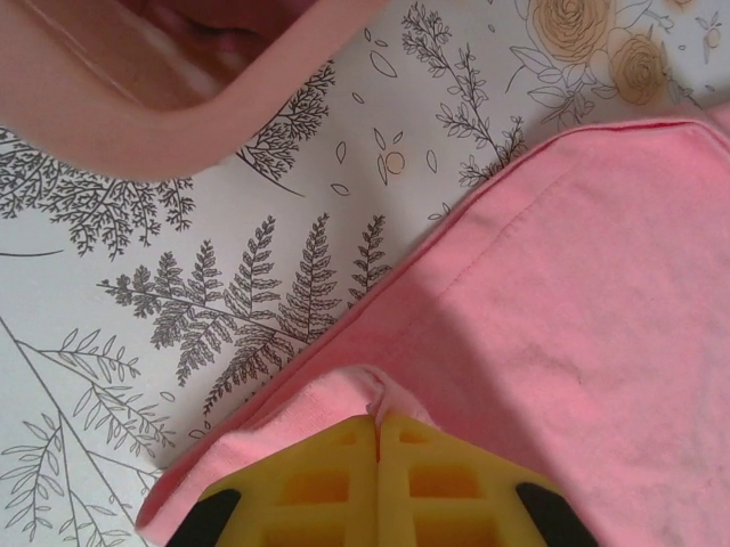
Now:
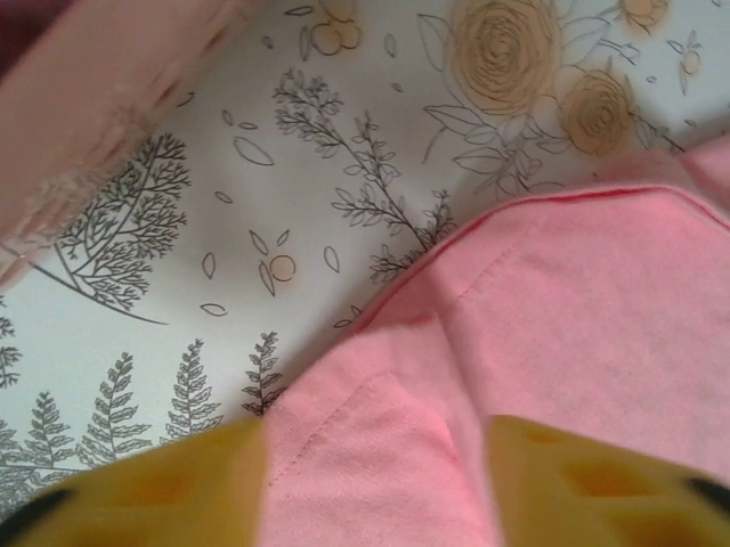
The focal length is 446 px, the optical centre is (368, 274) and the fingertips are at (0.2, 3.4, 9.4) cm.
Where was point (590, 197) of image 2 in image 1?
[635, 129]
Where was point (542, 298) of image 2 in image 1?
[587, 221]
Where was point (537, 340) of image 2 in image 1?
[581, 257]
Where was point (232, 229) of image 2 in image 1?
[361, 125]
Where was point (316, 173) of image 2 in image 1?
[427, 89]
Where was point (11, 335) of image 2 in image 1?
[190, 188]
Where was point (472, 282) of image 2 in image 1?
[536, 197]
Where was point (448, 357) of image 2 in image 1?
[514, 260]
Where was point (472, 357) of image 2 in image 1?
[530, 263]
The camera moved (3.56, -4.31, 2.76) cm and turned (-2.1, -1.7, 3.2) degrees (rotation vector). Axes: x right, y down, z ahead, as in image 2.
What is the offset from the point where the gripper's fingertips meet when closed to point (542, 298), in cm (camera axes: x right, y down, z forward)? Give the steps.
Same point in image 1: (587, 221)
Lens distortion: small
Corrected for the turn = (587, 221) rotated by (2.1, 1.7, -3.2) degrees = (601, 191)
Parallax in y = 191 - 298 = -107 px
Pixels from centre = 191 - 274 = -83 px
Depth = (focal length * move down - pixels from centre * move ahead) / parallax = (446 * (-4.31) - (-83) * 2.76) / (-107) = (-1922.26 - (-229.08)) / (-107) = -1693.18 / (-107) = 15.8 cm
Right of the camera = (x - centre x) * depth / focal length = (542 - 368) * 15.8 / 446 = 6.2 cm
Down from the camera = (y - centre y) * depth / focal length = (298 - 274) * 15.8 / 446 = 0.9 cm
From the fingertips = (right, down, depth) - fingertips = (6.2, 0.9, 15.8) - (0.2, 3.4, 9.4) = (6.0, -2.5, 6.4) cm
Between the fingers? no
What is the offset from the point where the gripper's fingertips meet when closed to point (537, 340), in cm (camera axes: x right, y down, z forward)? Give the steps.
Same point in image 1: (581, 257)
Lens distortion: small
Corrected for the turn = (581, 257) rotated by (2.1, 1.7, -3.2) degrees = (596, 228)
Parallax in y = 228 - 340 = -112 px
Pixels from centre = 228 - 274 = -46 px
Depth = (focal length * move down - pixels from centre * move ahead) / parallax = (446 * (-4.31) - (-46) * 2.76) / (-112) = (-1922.26 - (-126.96)) / (-112) = -1795.3 / (-112) = 16.0 cm
Right of the camera = (x - centre x) * depth / focal length = (537 - 368) * 16.0 / 446 = 6.1 cm
Down from the camera = (y - centre y) * depth / focal length = (340 - 274) * 16.0 / 446 = 2.4 cm
From the fingertips = (right, down, depth) - fingertips = (6.1, 2.4, 16.0) - (0.2, 3.4, 9.4) = (5.9, -1.0, 6.6) cm
Between the fingers? no
